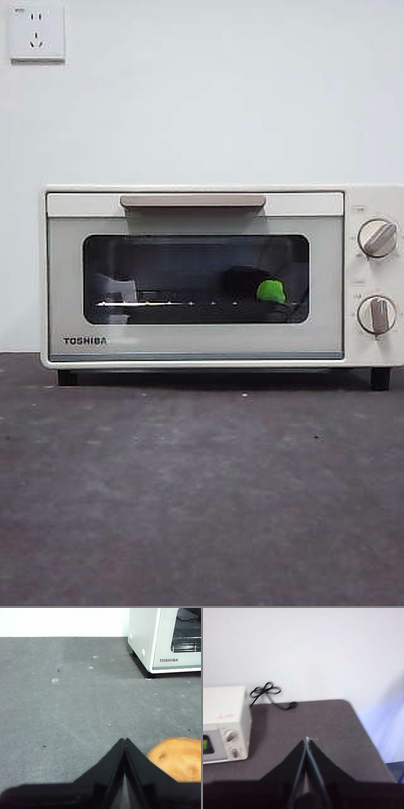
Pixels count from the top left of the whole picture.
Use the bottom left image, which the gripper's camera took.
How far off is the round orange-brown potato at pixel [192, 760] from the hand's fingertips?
9.5 cm.

